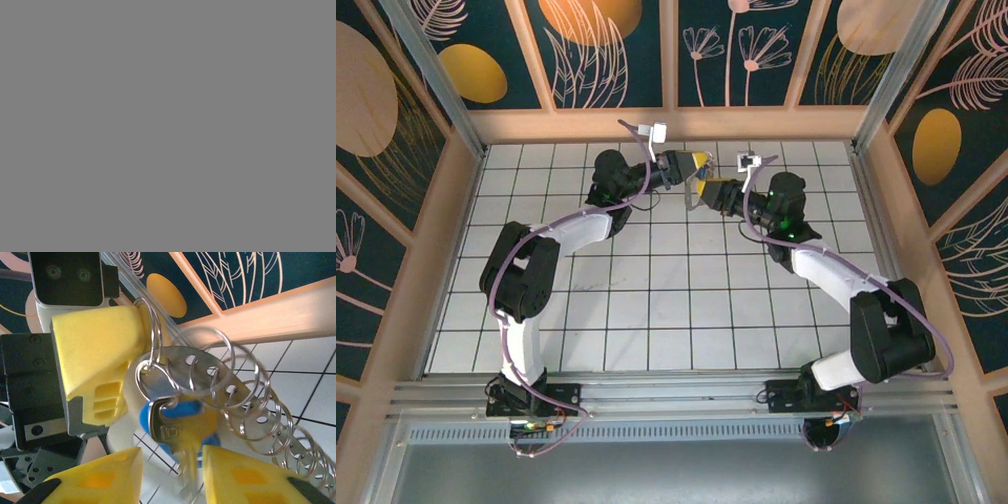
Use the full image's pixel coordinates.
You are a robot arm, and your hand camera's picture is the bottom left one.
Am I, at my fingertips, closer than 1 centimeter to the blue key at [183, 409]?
no
